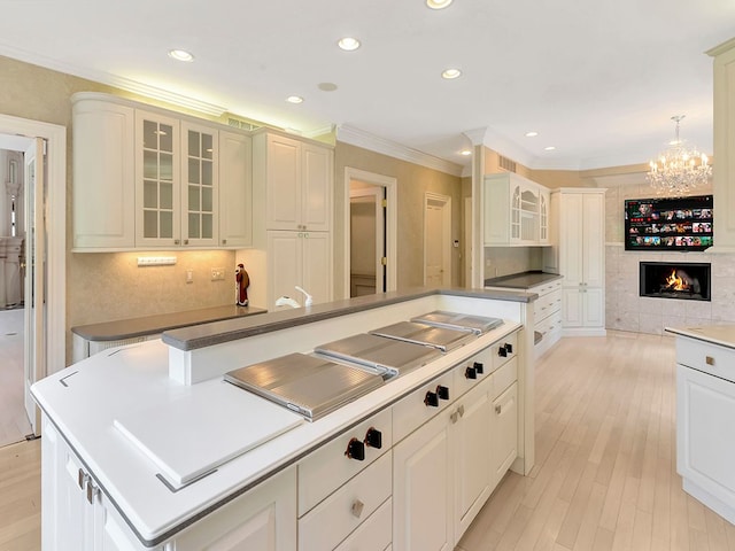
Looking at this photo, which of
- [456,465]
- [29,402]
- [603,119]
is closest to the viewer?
[456,465]

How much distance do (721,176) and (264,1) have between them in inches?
113

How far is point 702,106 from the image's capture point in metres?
3.67

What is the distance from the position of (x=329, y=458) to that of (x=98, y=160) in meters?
2.76

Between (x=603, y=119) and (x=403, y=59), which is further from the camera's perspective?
(x=603, y=119)

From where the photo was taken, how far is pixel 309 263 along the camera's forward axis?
394 cm

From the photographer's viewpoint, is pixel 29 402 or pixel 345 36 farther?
pixel 29 402

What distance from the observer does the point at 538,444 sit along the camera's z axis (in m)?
2.70

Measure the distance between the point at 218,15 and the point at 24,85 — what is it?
150cm

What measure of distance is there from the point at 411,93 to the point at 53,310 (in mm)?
3188

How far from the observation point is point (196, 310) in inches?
136

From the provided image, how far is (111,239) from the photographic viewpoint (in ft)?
9.04

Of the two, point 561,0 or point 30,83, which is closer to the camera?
point 561,0

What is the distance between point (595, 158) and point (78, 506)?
22.5ft

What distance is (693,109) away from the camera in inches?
148

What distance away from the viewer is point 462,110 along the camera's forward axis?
3.76 m

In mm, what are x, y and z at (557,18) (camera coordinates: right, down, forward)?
(1099, -1484, 2262)

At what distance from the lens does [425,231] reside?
548 centimetres

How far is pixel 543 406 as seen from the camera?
3.33 m

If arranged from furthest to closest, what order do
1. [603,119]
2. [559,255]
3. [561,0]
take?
[559,255] > [603,119] > [561,0]

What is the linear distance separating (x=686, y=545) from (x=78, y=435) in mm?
2455

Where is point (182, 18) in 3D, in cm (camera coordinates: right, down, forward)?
(-106, -146, 223)

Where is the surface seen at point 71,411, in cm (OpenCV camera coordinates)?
(-84, 39, 111)
